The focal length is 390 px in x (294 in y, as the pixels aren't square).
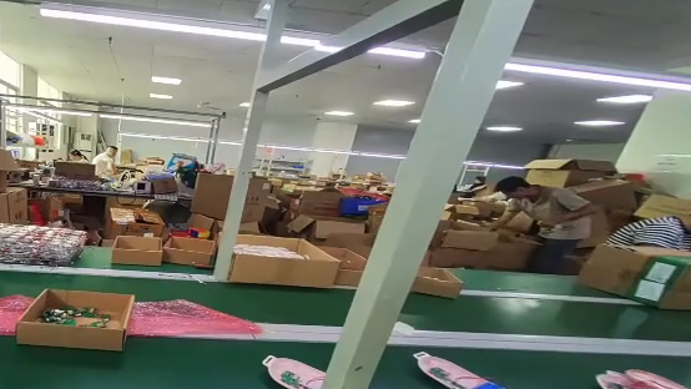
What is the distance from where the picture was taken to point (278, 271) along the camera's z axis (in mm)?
1300

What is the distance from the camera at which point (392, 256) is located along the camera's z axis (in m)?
0.492

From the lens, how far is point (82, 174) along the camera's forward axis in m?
3.140

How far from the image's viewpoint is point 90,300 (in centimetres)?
75.7

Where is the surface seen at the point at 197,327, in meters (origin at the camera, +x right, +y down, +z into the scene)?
(-0.304, 0.393, 0.810)

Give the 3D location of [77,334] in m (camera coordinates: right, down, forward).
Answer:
(-0.482, 0.351, 0.600)

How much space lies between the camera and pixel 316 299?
1.445 meters

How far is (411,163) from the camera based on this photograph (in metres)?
0.484

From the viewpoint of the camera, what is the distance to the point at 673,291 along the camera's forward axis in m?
2.107

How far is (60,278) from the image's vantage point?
1.039m

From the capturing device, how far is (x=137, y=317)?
0.781m

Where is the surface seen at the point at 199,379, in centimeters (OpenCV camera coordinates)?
(-23.9, 44.2, 63.6)

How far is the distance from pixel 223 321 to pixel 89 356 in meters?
0.324
